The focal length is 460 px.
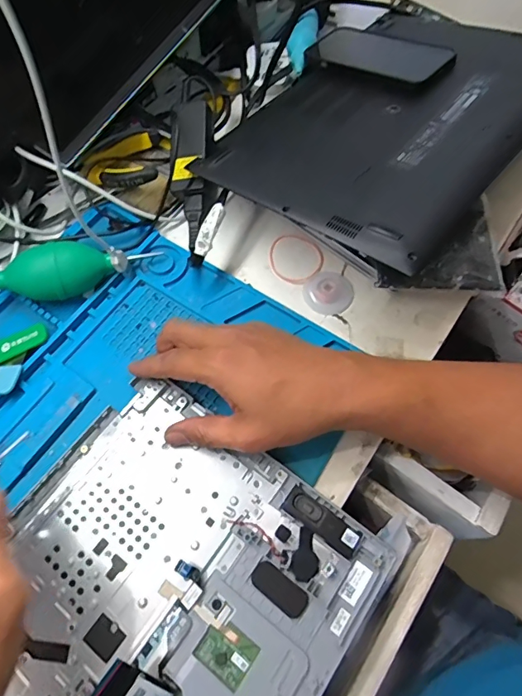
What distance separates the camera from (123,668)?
272mm

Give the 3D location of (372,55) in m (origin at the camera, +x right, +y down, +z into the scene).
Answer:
(0.134, -0.354, 0.548)

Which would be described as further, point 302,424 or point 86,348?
point 86,348

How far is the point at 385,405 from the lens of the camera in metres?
0.316

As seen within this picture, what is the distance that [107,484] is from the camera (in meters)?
0.350

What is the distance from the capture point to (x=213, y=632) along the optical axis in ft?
1.024

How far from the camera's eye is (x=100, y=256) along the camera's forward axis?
41.1cm

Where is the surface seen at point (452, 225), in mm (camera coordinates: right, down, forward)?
(166, -107, 402)

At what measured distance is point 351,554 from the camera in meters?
0.327

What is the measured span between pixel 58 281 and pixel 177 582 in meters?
0.256

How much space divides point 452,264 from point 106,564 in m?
0.362

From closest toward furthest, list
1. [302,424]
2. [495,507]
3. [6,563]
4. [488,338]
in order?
[6,563]
[302,424]
[495,507]
[488,338]

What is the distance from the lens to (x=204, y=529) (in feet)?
1.109

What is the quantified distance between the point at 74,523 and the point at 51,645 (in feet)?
0.245

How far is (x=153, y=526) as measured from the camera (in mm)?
339

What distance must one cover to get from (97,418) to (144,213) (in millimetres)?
200

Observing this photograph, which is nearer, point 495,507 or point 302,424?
point 302,424

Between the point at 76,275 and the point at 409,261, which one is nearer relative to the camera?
the point at 409,261

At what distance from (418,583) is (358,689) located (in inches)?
3.21

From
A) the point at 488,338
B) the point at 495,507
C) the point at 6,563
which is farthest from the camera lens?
the point at 488,338

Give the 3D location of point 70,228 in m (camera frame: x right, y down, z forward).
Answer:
(-0.191, -0.121, 0.453)

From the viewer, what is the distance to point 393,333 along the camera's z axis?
0.414 metres

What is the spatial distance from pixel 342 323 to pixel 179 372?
163 millimetres
